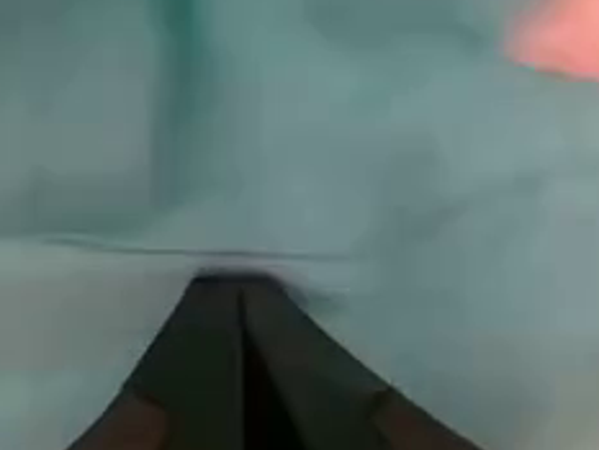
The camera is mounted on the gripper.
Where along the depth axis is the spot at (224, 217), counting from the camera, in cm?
About 12.1 cm.

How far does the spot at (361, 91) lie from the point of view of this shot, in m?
Approximately 0.121 m.

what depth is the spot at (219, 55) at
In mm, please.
Estimated at 117 mm.

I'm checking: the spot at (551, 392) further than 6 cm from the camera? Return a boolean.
True

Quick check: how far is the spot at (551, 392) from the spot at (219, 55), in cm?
About 6.8 cm, straight-line.

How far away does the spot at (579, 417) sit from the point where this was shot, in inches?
Looks like 5.2 in.

